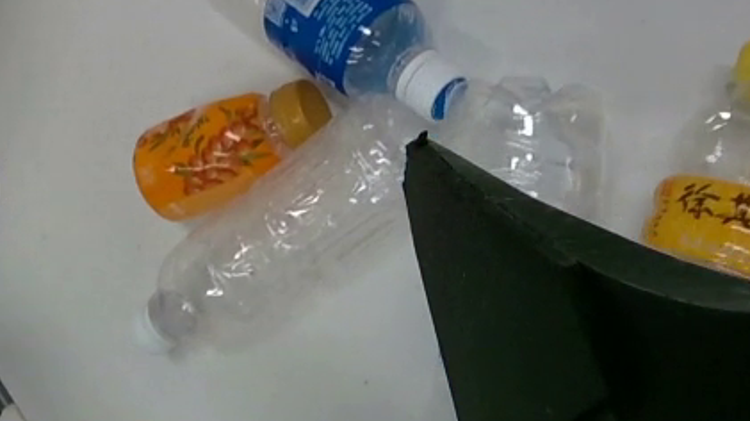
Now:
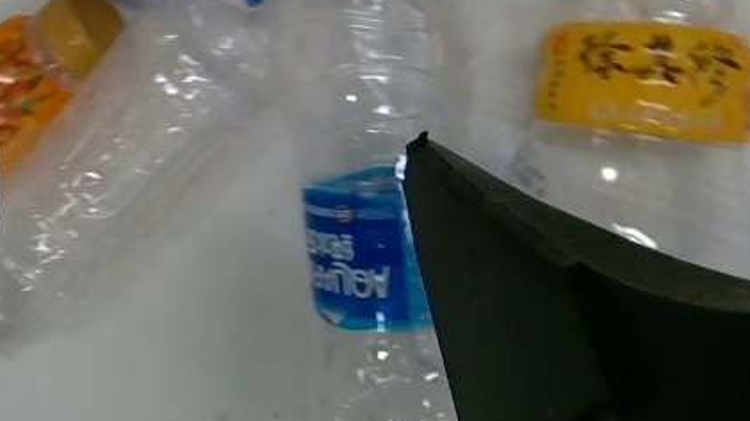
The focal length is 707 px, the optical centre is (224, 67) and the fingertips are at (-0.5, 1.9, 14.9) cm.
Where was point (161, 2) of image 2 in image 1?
[367, 103]
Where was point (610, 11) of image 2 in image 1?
[711, 172]
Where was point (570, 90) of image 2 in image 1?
[669, 222]
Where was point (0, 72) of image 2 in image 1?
[233, 130]
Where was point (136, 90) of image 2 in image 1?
[333, 162]
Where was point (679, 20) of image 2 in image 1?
out of view
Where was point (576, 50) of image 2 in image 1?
[678, 195]
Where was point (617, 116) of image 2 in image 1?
[700, 247]
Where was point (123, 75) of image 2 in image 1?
[325, 150]
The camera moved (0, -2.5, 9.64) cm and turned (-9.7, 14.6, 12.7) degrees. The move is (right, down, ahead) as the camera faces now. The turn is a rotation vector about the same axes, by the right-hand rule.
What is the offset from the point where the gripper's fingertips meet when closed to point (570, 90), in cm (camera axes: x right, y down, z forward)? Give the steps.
Match in image 1: (669, 222)
Lens distortion: small
Without the rotation = (669, 222) rotated by (9.7, -14.6, -12.7) degrees = (453, 20)
Disparity in x = 453 - 570 = -117 px
Pixels from centre = 453 - 224 = 229 px
Depth = (focal length * move right - pixels from centre * move ahead) / disparity = (707 * 0 - 229 * 9.64) / (-117) = (0 - 2207.56) / (-117) = -2207.56 / (-117) = 18.9 cm
Right of the camera = (x - centre x) * depth / focal length = (570 - 224) * 18.9 / 707 = 9.2 cm
Down from the camera = (y - centre y) * depth / focal length = (90 - 67) * 18.9 / 707 = 0.6 cm
From the fingertips = (right, down, depth) - fingertips = (9.2, 0.6, 18.9) - (-0.5, 1.9, 14.9) = (9.7, -1.3, 4.0) cm
Between the fingers? no
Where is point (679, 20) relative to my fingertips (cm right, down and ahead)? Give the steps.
Match in image 1: out of view, so can't triangulate
Estimated depth ~ 19.0 cm
Right of the camera ~ 12.4 cm
Down from the camera ~ -1.3 cm
From the fingertips = (right, down, depth) - fingertips = (12.4, -1.3, 19.0) - (-0.5, 1.9, 14.9) = (12.9, -3.2, 4.1) cm
Between the fingers? no
